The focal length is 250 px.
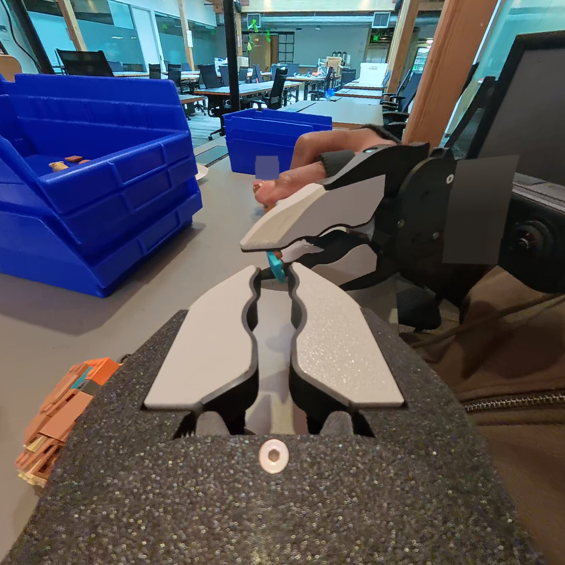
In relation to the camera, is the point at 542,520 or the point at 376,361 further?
the point at 542,520

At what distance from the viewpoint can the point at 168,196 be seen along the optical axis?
317 mm

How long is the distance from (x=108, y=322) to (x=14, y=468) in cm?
12.1

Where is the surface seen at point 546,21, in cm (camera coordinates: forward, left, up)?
(280.2, -282.8, 280.1)

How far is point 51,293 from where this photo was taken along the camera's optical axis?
0.27m

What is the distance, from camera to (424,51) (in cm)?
465.3

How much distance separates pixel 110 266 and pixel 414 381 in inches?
10.89

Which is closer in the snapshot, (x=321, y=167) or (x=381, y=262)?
(x=321, y=167)

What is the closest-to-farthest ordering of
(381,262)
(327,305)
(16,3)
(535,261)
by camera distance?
(327,305), (535,261), (381,262), (16,3)

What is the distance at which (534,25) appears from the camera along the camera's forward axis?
9.690 ft

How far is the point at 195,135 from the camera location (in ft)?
13.68

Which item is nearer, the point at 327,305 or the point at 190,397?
the point at 190,397

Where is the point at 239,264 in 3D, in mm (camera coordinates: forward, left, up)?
(327, 58, 24)

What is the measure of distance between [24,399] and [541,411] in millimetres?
337

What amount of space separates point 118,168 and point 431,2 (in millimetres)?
7695

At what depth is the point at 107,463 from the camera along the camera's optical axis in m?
0.05

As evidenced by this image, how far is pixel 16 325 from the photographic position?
0.774ft

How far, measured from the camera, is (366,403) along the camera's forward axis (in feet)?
0.21

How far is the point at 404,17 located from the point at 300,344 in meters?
6.38

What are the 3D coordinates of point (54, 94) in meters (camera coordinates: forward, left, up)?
(0.336, 0.312, 0.257)

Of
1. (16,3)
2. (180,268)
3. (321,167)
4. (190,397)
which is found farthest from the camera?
(16,3)

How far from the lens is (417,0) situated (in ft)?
13.40

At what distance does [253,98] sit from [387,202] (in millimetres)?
4695
